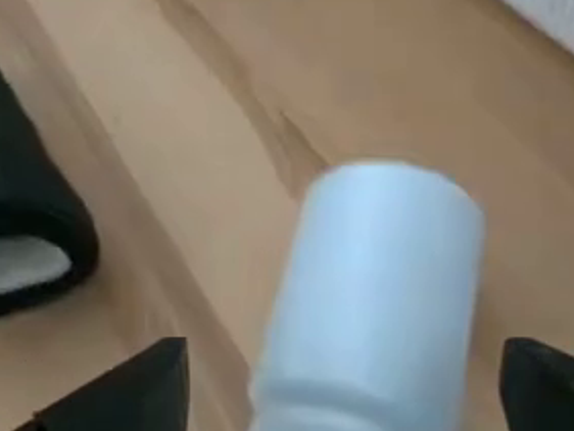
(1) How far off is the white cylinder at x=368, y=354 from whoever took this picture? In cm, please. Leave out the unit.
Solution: 11.4
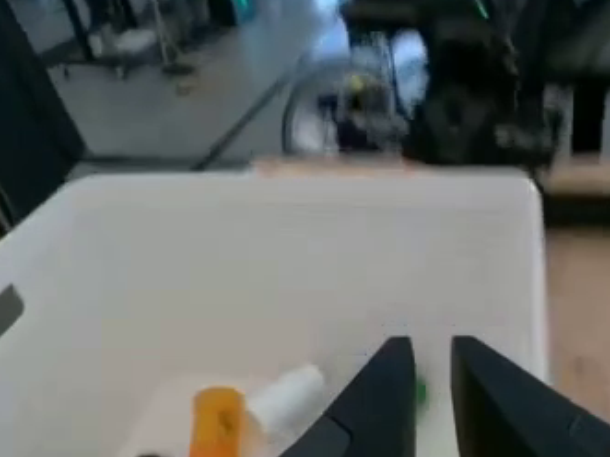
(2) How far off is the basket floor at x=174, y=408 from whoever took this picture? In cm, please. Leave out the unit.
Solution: 57.2
